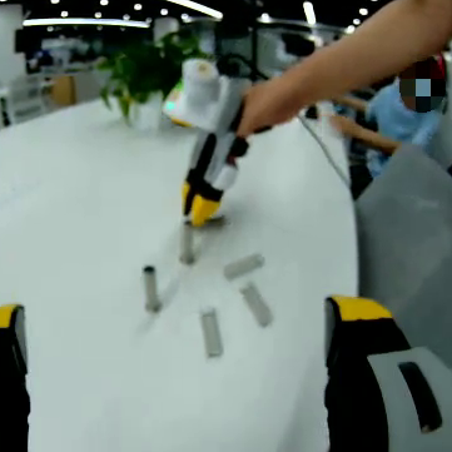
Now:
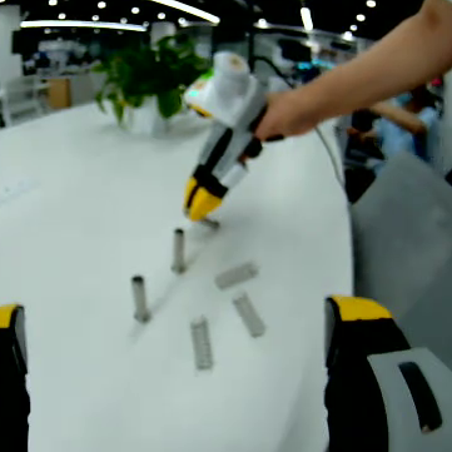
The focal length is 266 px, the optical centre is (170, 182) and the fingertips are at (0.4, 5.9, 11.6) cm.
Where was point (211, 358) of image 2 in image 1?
[220, 347]
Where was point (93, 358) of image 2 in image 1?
[103, 350]
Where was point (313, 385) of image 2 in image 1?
[316, 380]
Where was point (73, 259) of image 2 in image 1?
[81, 254]
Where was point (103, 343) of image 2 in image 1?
[113, 334]
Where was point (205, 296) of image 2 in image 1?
[214, 286]
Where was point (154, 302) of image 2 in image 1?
[164, 292]
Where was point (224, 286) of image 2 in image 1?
[232, 276]
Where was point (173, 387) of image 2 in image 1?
[181, 377]
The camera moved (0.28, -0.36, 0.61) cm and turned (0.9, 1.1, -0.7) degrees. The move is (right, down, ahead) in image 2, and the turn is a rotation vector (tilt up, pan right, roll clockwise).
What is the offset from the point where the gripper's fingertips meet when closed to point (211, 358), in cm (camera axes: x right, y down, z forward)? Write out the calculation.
Same point in image 1: (220, 347)
Lens distortion: too large to triangulate
Estimated depth ≈ 19.7 cm
Right of the camera ≈ 3.7 cm
Down from the camera ≈ 15.6 cm
From the fingertips = (right, down, depth) − fingertips = (3.7, 15.6, 19.7) − (0.4, 5.9, 11.6) = (3.3, 9.7, 8.1) cm
Between the fingers? no
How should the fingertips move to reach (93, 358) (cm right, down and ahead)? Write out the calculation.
Same point in image 1: (103, 350)
Lens distortion: too large to triangulate
Estimated depth ≈ 19.3 cm
Right of the camera ≈ -6.9 cm
Down from the camera ≈ 15.7 cm
From the fingertips = (right, down, depth) − fingertips = (-6.9, 15.7, 19.3) − (0.4, 5.9, 11.6) = (-7.3, 9.8, 7.7) cm
Between the fingers? no
